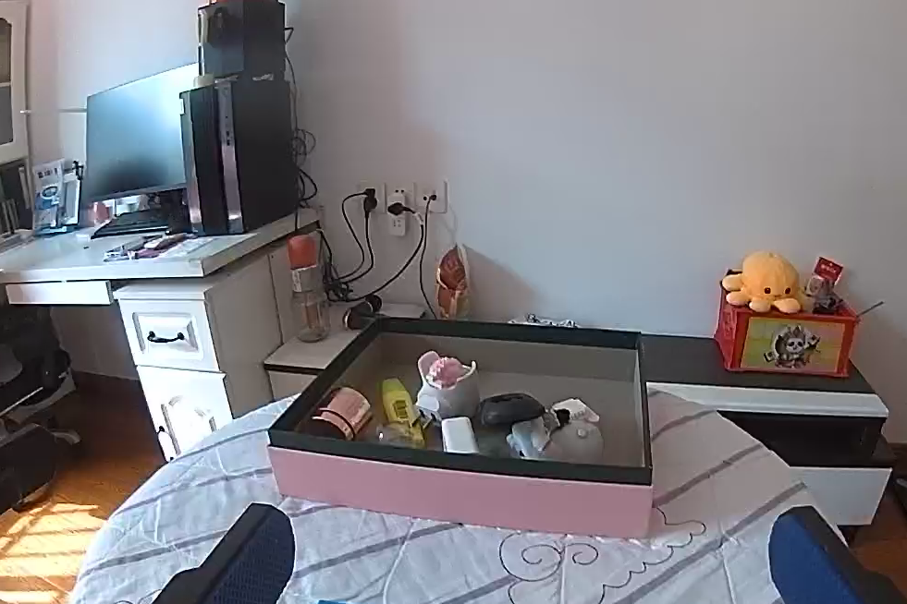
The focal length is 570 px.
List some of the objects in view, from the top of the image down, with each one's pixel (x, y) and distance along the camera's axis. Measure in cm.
computer monitor: [134, 143], 133.8 cm
black computer tower: [242, 175], 117.2 cm
orange plush toy: [765, 282], 123.6 cm
red box: [747, 340], 127.5 cm
yellow bottle: [398, 404], 50.6 cm
black computer mouse: [504, 410], 39.2 cm
pink cardboard box: [612, 496], 36.8 cm

